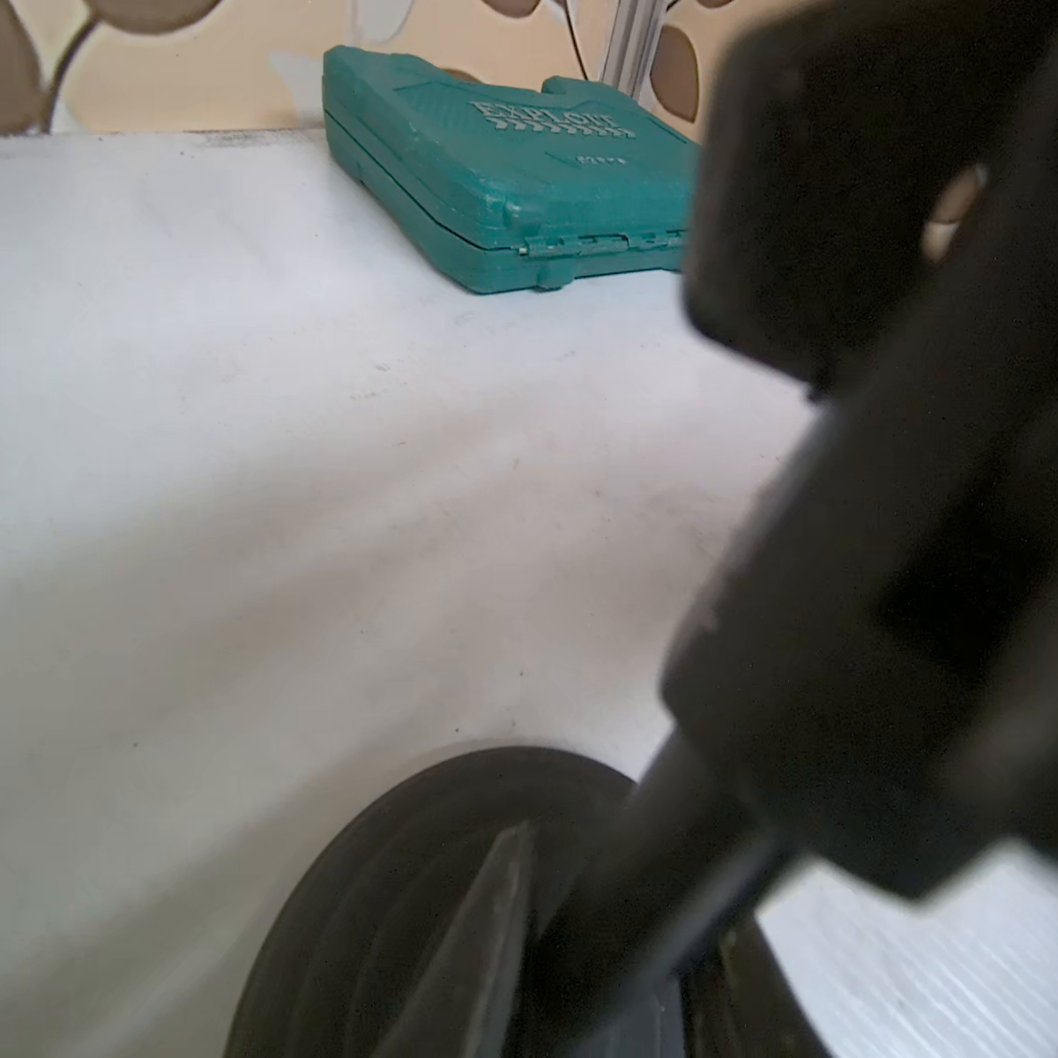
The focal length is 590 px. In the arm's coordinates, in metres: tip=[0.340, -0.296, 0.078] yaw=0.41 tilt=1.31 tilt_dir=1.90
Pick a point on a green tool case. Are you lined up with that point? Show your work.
Green tool case: pixel (536, 189)
Going straight down, the gripper lands at: (533, 969)
Error right in the image ≈ -0.039 m
Error up in the image ≈ 0.299 m
Image right, in the arm's axes = (cos(yaw), sin(yaw)) = (cos(0.41), sin(0.41)) = (0.917, 0.399)
Image up, in the arm's axes = (-sin(yaw), cos(yaw)) = (-0.399, 0.917)
Move = error right * image right + error up * image up = -0.039 * (0.917, 0.399) + 0.299 * (-0.399, 0.917) = (-0.155, 0.259) m
Goal = tip + move = (0.340, -0.296) + (-0.155, 0.259) = (0.185, -0.037) m
Length of the move = sqrt((-0.155)^2 + 0.259^2) = 0.302 m
Lined up (within 0.02 m)? 0.302 >= 0.02, so no
